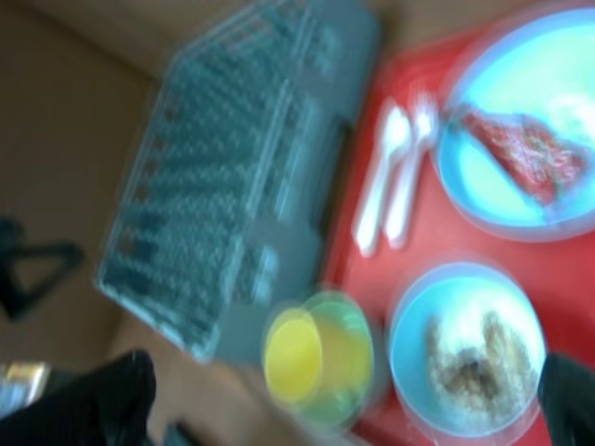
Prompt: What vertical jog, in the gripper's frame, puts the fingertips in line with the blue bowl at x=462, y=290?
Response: Down 11.5 cm.

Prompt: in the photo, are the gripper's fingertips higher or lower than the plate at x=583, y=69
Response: Lower.

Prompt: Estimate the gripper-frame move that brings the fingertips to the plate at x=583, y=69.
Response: Right 18.4 cm, up 4.9 cm and forward 26.5 cm.

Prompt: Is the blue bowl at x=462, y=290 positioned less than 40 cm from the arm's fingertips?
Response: Yes.

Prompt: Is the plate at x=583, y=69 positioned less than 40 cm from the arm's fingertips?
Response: Yes.

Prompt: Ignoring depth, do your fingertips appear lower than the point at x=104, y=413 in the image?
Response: No.

